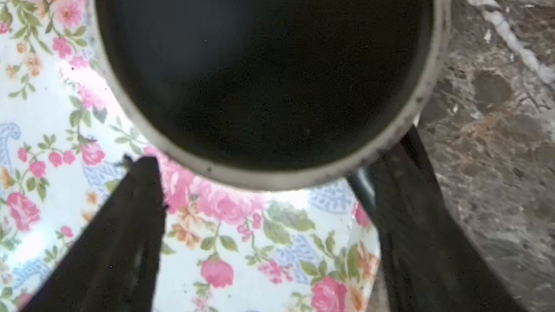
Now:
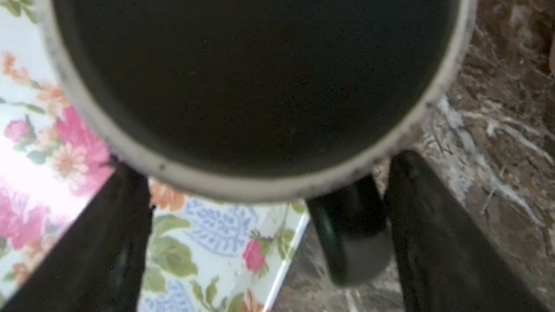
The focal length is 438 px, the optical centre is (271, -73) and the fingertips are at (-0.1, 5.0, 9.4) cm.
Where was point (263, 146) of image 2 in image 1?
[286, 145]
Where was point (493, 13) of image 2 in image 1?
out of view
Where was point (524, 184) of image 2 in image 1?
out of view
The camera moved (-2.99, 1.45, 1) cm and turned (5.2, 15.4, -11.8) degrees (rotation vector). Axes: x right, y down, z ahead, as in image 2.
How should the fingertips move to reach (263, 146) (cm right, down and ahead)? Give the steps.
Match in image 1: (286, 145)
Lens distortion: small
With the camera's turn undone = (286, 145) rotated by (-5.2, -15.4, 11.8) degrees = (110, 193)
Shift in x = 110 − 263 = -153 px
Pixels from centre = 110 − 271 = -161 px
Depth = (focal length × move right − pixels from centre × move ahead) / shift = (438 × (-2.99) − (-161) × 1) / (-153) = (-1309.62 − (-161)) / (-153) = -1148.62 / (-153) = 7.5 cm
Right of the camera ≈ -0.1 cm
Down from the camera ≈ 3.5 cm
Offset = (right, down, depth) − fingertips = (-0.1, 3.5, 7.5) − (-0.1, 5.0, 9.4) = (0.0, -1.5, -1.9) cm
Between the fingers? no
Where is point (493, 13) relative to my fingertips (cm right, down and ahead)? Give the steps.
Match in image 1: out of view, so can't triangulate
Estimated depth ≈ 18.7 cm
Right of the camera ≈ 9.5 cm
Down from the camera ≈ 3.5 cm
Offset = (right, down, depth) − fingertips = (9.5, 3.5, 18.7) − (-0.1, 5.0, 9.4) = (9.6, -1.5, 9.3) cm
Between the fingers? no
